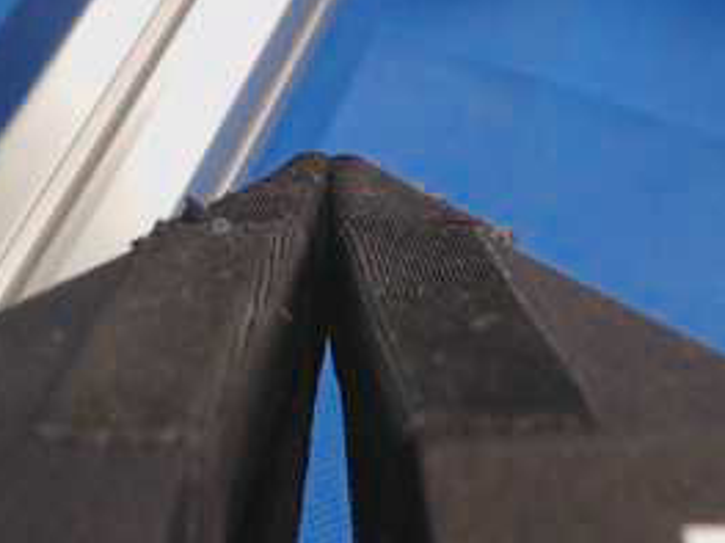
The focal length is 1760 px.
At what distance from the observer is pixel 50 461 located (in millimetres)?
76

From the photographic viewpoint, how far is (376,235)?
12.3cm

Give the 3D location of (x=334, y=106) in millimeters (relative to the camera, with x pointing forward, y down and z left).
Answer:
(298, -28, 5)

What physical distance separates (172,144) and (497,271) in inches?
5.96

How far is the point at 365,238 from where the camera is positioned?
0.402ft

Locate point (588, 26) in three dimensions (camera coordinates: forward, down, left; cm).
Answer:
(31.5, -4.4, -4.1)

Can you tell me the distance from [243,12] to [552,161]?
5.9 cm

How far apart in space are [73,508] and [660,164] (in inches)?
9.20

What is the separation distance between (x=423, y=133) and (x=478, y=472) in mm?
224

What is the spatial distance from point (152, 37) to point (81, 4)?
0.038 meters

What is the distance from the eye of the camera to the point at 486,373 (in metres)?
0.090

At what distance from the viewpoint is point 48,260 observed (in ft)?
0.822

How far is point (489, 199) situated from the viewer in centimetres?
28.9

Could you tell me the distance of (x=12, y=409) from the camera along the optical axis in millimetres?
84

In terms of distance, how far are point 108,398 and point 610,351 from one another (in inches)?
1.05

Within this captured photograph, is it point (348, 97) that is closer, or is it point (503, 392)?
point (503, 392)

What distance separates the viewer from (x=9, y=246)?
241 millimetres

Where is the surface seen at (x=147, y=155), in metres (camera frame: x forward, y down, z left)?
(0.257, -0.017, 0.032)

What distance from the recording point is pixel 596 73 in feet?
1.009

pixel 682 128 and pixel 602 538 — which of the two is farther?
pixel 682 128
